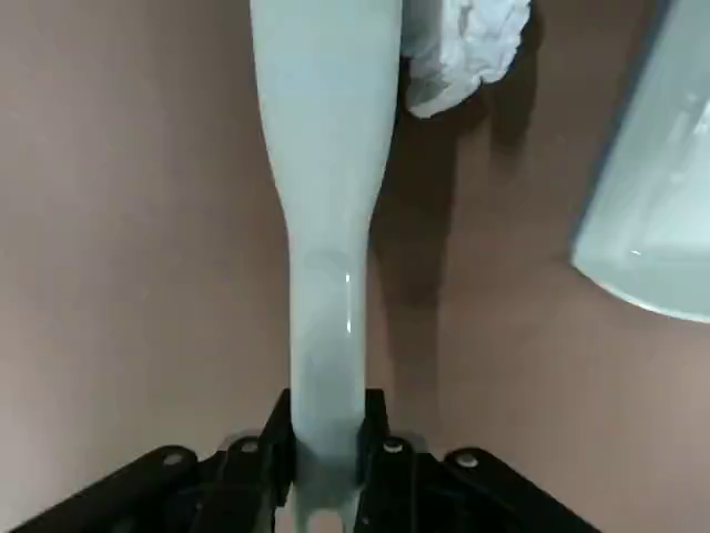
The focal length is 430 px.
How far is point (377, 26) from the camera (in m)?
0.115
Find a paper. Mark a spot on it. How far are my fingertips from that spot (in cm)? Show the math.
Where the fingertips would meet: at (334, 412), depth ≈ 15.6 cm
Paper: at (465, 50), depth ≈ 15.3 cm
Forward = object depth − fingertip depth = 15.3 − 15.6 = -0.3 cm
Right of the fingertips ≈ 4.7 cm
Down from the fingertips ≈ -13.0 cm
Total distance = √(forward² + right² + down²) = √((-0.3)² + 4.7² + (-13.0)²) = 13.8 cm
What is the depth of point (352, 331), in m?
0.134
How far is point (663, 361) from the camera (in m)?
0.208
